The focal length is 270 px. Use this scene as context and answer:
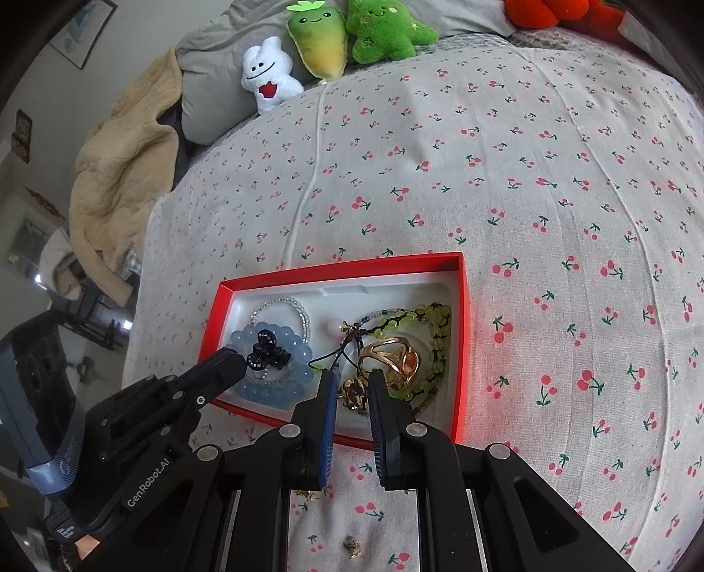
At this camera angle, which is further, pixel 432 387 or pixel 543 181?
pixel 543 181

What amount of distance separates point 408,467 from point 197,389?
120 mm

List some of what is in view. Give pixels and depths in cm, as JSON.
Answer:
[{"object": "polished gold metal clip", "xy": [394, 359], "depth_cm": 13.0}, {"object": "smooth red cardboard box", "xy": [462, 335], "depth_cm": 10.3}]

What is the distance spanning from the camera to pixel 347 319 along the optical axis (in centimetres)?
15.5

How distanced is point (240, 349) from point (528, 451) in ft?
0.633

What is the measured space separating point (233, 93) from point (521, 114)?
62.6 centimetres

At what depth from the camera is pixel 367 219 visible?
0.211 meters

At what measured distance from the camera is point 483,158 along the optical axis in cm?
18.8

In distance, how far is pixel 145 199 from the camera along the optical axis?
0.629 m

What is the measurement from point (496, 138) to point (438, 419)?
0.238 meters

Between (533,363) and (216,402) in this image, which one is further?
(216,402)

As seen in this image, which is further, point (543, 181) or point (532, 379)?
point (543, 181)

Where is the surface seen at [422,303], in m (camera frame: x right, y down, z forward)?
(0.035, -0.003, 0.135)

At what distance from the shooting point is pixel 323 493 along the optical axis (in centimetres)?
15.2

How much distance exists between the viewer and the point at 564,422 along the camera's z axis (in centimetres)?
10.4

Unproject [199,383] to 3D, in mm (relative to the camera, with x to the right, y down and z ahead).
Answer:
(-86, 41, 131)

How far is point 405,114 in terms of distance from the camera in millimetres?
227

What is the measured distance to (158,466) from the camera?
75mm
